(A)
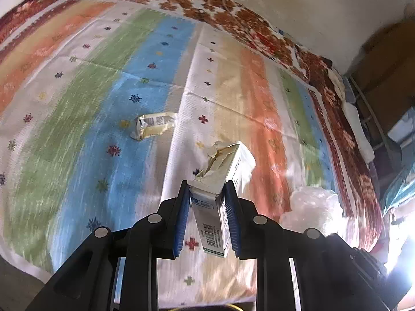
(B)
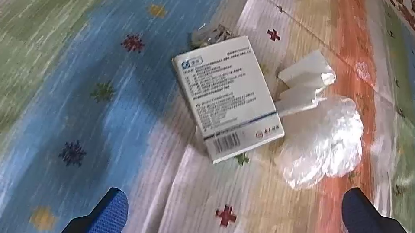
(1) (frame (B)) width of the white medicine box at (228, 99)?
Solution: 7.1cm
